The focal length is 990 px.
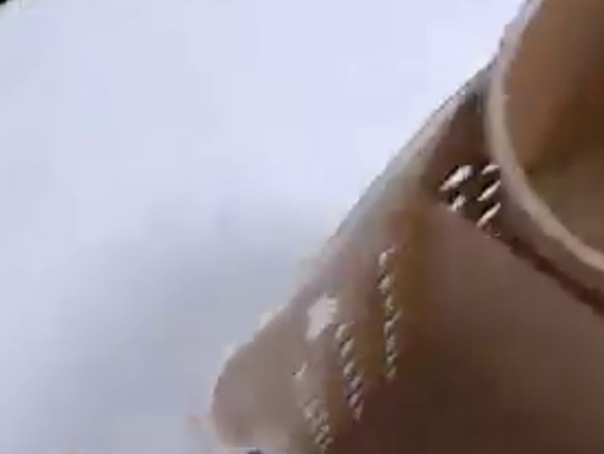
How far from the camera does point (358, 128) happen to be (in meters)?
0.381

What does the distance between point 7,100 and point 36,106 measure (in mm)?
13

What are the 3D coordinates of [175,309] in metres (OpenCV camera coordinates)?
(-0.046, 0.030, 0.359)

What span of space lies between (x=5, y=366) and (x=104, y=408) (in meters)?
0.042

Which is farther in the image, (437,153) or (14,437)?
(14,437)

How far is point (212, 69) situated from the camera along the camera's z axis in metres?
0.396

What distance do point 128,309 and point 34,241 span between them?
49 mm

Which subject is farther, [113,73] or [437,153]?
[113,73]

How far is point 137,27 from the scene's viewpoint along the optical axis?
0.407 meters

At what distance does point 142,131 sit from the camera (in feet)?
1.275

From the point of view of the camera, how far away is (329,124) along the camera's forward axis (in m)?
0.383

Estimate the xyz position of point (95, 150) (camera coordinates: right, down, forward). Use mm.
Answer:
(-80, -30, 387)

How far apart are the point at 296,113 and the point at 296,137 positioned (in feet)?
0.033

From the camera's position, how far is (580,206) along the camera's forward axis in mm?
263

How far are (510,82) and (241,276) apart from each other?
16.8cm

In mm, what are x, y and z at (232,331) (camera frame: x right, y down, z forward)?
(-24, 37, 354)

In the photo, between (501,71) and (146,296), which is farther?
(146,296)

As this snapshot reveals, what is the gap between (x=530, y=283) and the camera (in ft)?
0.722

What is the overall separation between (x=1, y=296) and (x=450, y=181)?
0.208 m

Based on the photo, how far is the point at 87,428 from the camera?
0.343 m

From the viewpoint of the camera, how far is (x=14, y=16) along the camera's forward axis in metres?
0.416
